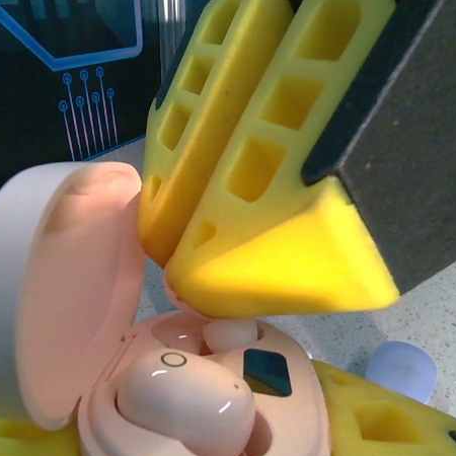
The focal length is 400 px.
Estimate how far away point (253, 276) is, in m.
0.065
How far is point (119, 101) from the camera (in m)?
0.740
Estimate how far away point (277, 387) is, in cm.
6.6
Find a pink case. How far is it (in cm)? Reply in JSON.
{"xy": [24, 254], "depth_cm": 4.4}
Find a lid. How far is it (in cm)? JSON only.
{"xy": [20, 369], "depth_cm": 4.5}
